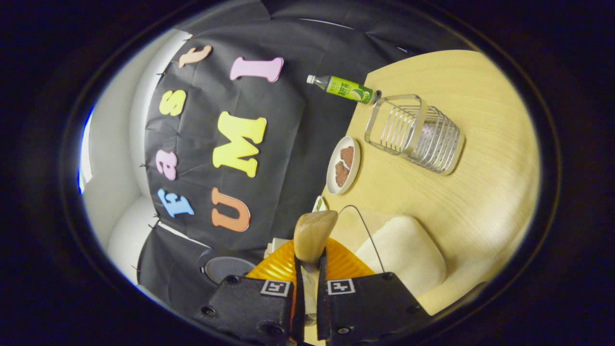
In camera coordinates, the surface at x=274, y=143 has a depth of 0.738 metres.
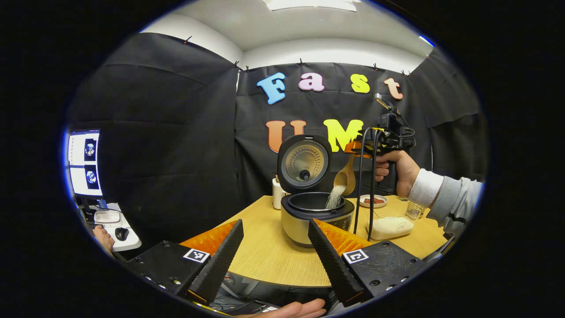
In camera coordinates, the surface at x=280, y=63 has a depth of 1.127 metres.
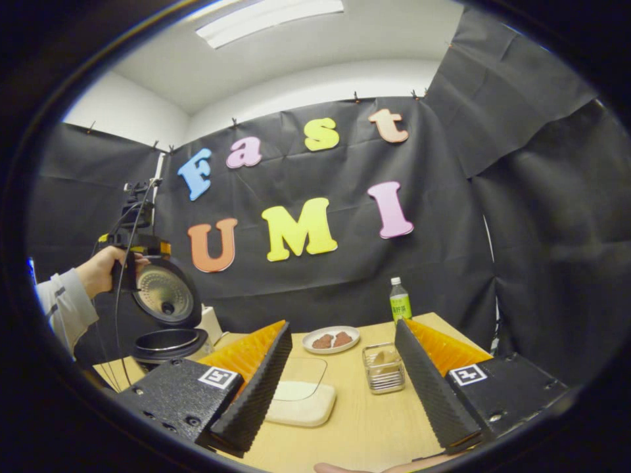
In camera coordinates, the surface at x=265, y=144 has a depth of 1.083 metres.
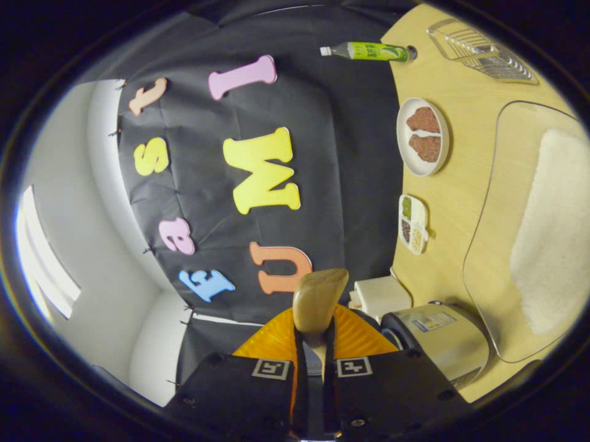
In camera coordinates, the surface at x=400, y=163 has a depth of 0.609 metres.
